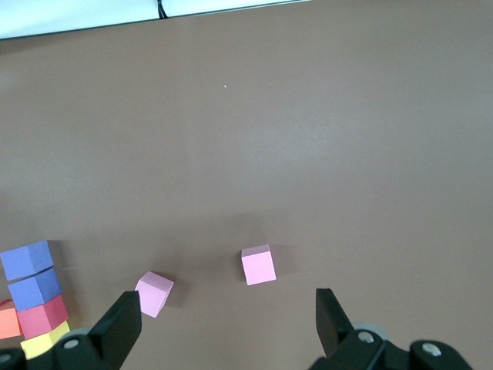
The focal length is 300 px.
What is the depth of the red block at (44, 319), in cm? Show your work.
Real size: about 5.8 cm
Opposite edges: (38, 306), (49, 331)
Size in the image = sqrt((49 - 38)^2 + (331 - 306)^2) = 27 px
Distance = focal length * real size / size in the image = 300 * 5.8 / 27 = 64.4 cm
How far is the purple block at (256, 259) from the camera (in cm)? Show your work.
Real size: about 7.4 cm
Opposite edges: (254, 246), (261, 282)
Size in the image = sqrt((261 - 254)^2 + (282 - 246)^2) = 37 px
Distance = focal length * real size / size in the image = 300 * 7.4 / 37 = 60.0 cm
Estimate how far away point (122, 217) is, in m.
0.67
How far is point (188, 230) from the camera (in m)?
0.67
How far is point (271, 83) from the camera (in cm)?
65.0
